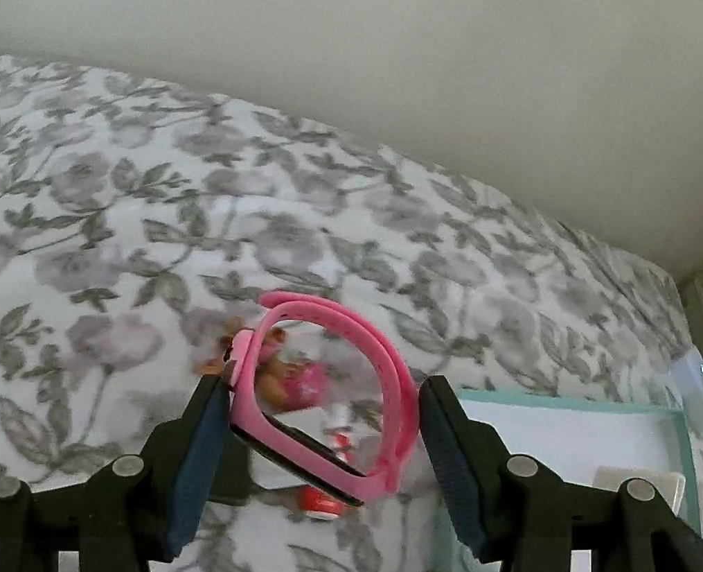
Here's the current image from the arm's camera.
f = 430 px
- nearer the camera, point (593, 167) or point (239, 564): Point (239, 564)
- point (339, 421) ↔ point (436, 15) distance: 40.1 centimeters
- farther of point (436, 15) and point (339, 421): Point (436, 15)
- line length point (593, 167) to point (125, 281): 53.6 centimeters
